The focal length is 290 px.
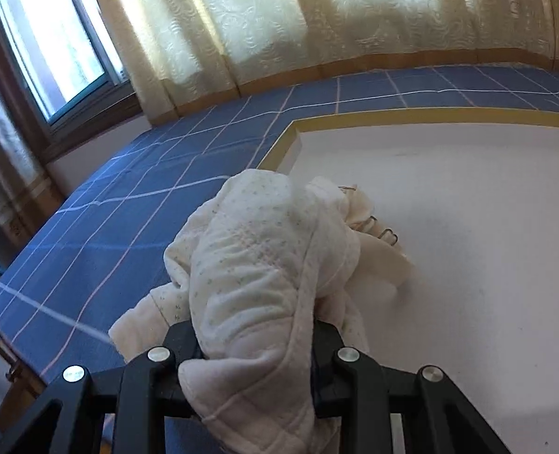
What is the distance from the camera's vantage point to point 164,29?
1.525 ft

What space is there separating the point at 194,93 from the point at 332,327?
24.83 inches

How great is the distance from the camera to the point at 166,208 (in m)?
0.283

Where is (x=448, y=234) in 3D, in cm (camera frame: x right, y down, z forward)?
(10.3, 0.5, 15.2)

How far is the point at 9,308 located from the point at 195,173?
308 millimetres

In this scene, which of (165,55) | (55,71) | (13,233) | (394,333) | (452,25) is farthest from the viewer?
(13,233)

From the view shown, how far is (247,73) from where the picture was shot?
525 mm

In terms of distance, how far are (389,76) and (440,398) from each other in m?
0.493

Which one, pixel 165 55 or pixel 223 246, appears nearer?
pixel 223 246

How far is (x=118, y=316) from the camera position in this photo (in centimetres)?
17.9

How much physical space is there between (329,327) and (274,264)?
0.033 m

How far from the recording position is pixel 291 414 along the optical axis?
0.216 ft

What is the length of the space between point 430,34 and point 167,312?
562 mm

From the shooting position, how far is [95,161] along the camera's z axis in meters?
0.858

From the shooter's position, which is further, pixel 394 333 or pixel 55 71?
pixel 55 71

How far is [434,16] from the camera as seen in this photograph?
1.129ft

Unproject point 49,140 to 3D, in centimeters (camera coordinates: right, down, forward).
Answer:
(-101.8, -39.3, 93.7)

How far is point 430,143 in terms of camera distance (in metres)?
0.218

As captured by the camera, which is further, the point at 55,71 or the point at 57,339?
the point at 55,71

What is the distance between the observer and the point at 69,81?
2.497 feet

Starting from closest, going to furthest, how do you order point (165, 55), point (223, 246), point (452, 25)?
point (223, 246)
point (452, 25)
point (165, 55)

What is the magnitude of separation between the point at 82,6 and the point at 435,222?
3.290 feet

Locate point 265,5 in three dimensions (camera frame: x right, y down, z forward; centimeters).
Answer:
(-1.3, -40.2, 40.9)
